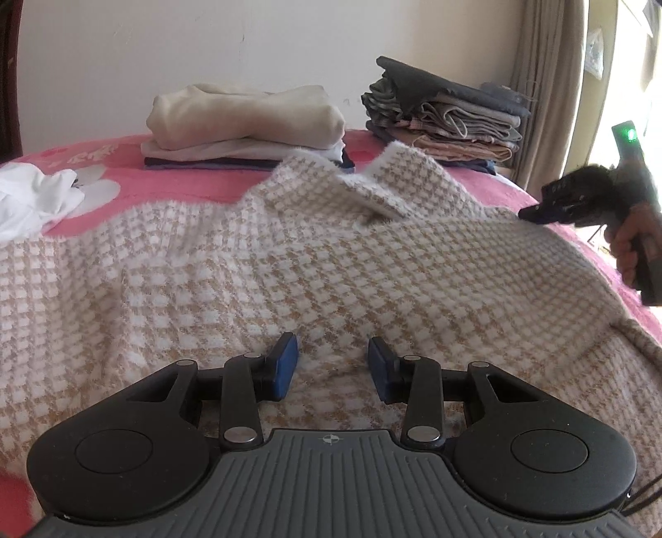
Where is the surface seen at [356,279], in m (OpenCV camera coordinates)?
(0.015, 0.005, 0.186)

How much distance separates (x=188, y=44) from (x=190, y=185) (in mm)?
1099

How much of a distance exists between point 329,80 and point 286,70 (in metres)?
0.192

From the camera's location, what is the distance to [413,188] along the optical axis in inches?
11.08

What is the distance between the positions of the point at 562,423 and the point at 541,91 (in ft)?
5.273

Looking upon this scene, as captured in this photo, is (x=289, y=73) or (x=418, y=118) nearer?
(x=418, y=118)

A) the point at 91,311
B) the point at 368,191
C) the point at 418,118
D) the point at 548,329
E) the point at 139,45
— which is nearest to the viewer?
the point at 91,311

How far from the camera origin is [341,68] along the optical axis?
1122 mm

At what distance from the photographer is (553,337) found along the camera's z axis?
0.157 metres

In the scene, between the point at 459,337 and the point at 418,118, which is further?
the point at 418,118

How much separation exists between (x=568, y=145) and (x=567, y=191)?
4.219 ft

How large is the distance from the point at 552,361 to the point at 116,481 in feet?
0.664

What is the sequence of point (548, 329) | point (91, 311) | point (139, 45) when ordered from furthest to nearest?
point (139, 45), point (548, 329), point (91, 311)

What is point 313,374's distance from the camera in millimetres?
141

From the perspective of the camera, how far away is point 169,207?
0.210 m

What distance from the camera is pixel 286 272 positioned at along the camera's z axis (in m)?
0.187

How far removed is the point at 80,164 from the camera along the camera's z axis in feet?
1.125

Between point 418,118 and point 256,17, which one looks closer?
point 418,118

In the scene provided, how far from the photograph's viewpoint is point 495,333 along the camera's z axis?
158 mm

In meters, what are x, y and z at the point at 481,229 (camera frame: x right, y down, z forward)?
(0.128, -0.036, 0.241)

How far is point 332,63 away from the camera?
43.30 inches

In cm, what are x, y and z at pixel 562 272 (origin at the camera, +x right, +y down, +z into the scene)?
(19.3, 0.0, 20.5)

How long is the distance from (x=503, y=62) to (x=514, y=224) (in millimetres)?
1549
